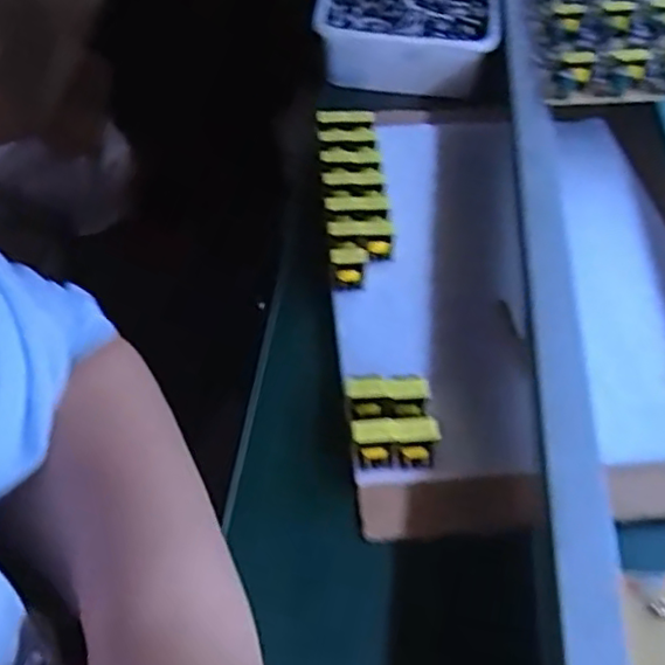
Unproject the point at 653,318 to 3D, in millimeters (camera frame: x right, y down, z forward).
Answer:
(187, -8, 421)

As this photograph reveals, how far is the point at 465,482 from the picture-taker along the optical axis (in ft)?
1.17

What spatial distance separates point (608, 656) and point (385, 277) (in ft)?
0.80

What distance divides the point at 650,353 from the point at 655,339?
1.2 centimetres

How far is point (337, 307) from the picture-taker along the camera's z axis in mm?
423

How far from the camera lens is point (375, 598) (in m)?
0.34

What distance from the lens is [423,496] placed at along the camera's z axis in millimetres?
352

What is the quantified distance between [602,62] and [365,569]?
1.184 feet

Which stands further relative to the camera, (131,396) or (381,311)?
(381,311)

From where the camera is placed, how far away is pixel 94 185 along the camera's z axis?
1.44m

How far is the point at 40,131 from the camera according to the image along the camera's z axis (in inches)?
57.29

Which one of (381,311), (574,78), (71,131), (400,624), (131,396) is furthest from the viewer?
(71,131)

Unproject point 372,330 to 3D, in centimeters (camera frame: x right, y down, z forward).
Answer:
(2.3, -0.1, 41.3)

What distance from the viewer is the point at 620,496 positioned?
0.35 m

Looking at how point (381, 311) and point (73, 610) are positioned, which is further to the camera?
point (381, 311)

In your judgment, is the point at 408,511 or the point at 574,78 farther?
the point at 574,78

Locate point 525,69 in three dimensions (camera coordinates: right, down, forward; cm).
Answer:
(13.8, -18.8, 51.8)

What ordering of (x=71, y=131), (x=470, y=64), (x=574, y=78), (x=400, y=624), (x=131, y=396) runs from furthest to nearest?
(x=71, y=131), (x=470, y=64), (x=574, y=78), (x=400, y=624), (x=131, y=396)

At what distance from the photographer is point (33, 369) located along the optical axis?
10.48 inches

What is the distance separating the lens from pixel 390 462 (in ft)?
1.16

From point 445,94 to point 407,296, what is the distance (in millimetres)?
233

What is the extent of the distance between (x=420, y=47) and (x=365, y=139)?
0.10 meters

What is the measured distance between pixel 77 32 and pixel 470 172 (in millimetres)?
1334
